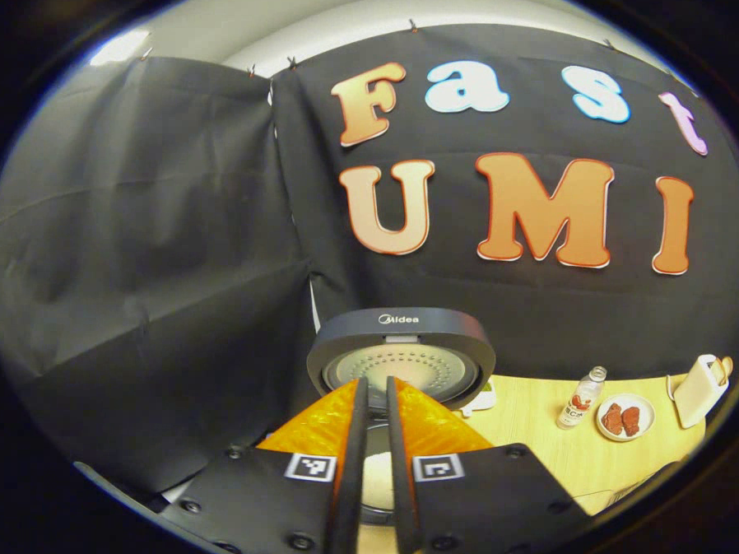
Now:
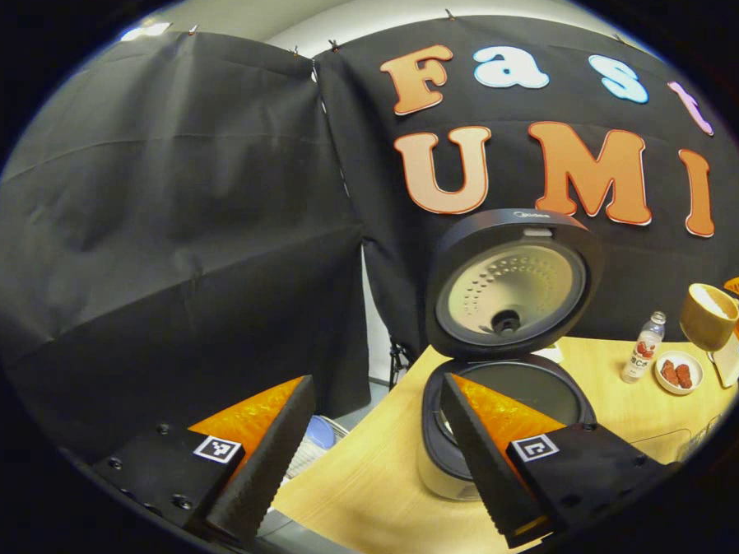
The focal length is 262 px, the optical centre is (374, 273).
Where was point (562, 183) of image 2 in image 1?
[508, 224]
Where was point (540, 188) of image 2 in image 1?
[484, 230]
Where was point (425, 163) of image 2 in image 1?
[368, 199]
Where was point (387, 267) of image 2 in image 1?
[336, 299]
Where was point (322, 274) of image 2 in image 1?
[267, 310]
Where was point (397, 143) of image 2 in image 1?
[342, 177]
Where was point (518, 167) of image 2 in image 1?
[463, 205]
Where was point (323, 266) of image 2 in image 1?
[268, 302]
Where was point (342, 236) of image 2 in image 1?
[288, 273]
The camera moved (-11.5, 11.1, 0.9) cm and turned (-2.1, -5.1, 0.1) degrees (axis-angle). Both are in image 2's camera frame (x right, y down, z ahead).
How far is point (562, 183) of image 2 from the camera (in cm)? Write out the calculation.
Match in image 1: (508, 224)
Lens distortion: too large to triangulate
Estimated depth ~ 51.6 cm
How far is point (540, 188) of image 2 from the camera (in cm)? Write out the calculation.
Match in image 1: (484, 230)
Lens distortion: too large to triangulate
Estimated depth ~ 56.5 cm
